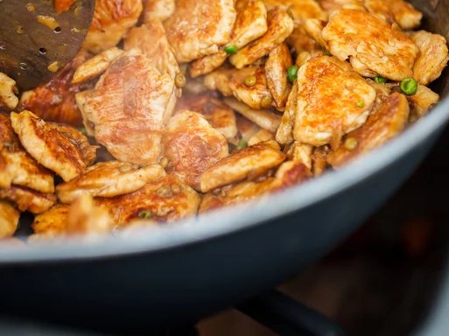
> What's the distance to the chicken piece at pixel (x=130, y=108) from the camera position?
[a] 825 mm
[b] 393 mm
[b]
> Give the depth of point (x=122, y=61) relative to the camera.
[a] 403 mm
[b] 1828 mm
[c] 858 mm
[a]
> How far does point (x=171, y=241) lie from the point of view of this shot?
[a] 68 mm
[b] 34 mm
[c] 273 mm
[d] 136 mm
[c]
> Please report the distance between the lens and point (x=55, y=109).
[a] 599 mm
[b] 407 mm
[b]
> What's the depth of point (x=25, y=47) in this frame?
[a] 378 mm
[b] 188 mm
[a]
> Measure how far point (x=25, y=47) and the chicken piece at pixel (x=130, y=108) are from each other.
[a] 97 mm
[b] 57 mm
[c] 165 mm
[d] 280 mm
[b]
